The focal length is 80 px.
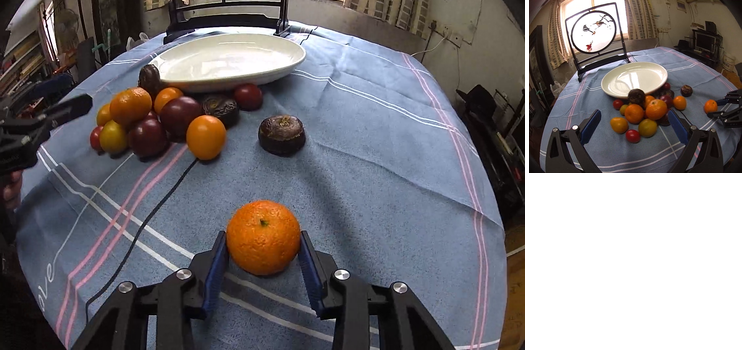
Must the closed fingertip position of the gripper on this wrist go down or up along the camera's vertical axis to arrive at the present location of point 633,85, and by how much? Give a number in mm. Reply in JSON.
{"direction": "up", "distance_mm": 42}

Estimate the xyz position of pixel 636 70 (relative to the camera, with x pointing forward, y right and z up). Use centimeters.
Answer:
(39.3, 1.2, 8.5)

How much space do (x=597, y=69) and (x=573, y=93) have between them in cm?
25.5

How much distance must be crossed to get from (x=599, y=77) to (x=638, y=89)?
1.034ft

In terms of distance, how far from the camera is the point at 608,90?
27.3 centimetres

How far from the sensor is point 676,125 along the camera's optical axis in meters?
0.080

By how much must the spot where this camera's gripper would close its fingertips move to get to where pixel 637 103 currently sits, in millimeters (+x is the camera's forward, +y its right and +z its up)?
(57, 8, -2)

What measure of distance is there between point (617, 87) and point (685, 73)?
31.1cm

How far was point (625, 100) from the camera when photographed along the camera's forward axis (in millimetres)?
247

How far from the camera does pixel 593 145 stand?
0.138 metres

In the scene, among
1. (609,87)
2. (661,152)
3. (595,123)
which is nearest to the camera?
(595,123)

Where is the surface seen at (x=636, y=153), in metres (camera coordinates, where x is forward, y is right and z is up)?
(0.122, 0.004, -0.128)

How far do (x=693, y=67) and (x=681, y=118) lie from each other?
412 mm

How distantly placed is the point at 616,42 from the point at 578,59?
25.38 inches

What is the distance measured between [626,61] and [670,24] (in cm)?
121.9

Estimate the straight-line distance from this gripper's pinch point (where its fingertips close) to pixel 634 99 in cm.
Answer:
5.5

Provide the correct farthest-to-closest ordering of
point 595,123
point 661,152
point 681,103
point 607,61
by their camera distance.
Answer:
point 607,61 → point 681,103 → point 661,152 → point 595,123

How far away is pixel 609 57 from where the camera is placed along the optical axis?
500mm

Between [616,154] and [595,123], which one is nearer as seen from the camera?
[595,123]

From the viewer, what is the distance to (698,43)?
3.281ft

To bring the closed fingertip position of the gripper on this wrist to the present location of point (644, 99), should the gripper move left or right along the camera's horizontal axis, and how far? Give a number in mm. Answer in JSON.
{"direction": "right", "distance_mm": 24}

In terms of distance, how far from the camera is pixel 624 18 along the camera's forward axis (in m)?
0.889

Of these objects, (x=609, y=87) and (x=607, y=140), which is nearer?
(x=607, y=140)

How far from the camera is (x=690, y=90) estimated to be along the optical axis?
21.0cm

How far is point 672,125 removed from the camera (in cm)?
8.8

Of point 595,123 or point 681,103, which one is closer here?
point 595,123

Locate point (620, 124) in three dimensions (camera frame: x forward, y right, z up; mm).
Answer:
(157, -28, -78)
